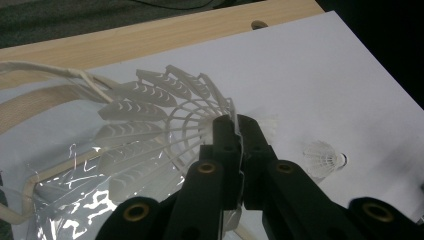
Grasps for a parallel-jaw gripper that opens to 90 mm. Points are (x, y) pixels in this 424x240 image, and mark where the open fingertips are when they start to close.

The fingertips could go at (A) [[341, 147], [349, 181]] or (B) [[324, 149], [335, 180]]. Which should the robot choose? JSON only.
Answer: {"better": "B", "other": "slips"}

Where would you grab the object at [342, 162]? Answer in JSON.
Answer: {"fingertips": [[327, 152], [337, 173]]}

